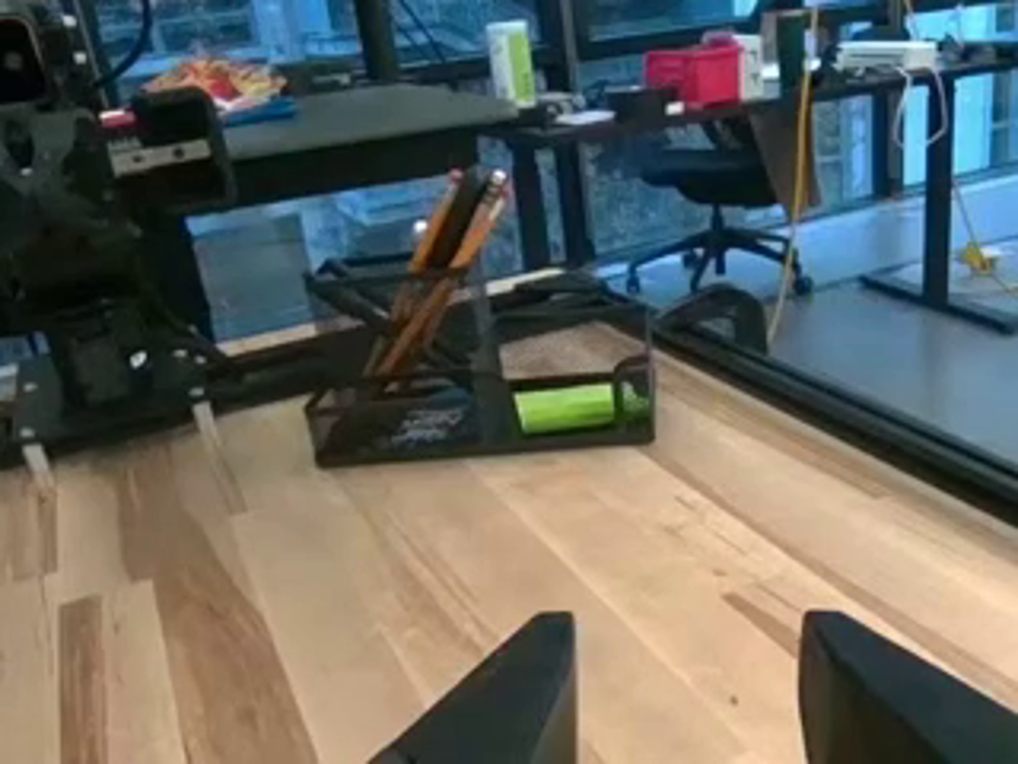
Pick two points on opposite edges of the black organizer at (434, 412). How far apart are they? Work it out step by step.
Actual size ≈ 22.6 cm
Edge pixels: (328, 364), (648, 340)
Size in pixels = √((648 - 328)² + (364 - 340)²) = 321 px
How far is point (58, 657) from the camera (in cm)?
45.0
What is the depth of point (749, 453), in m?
0.564
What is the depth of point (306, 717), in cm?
39.5
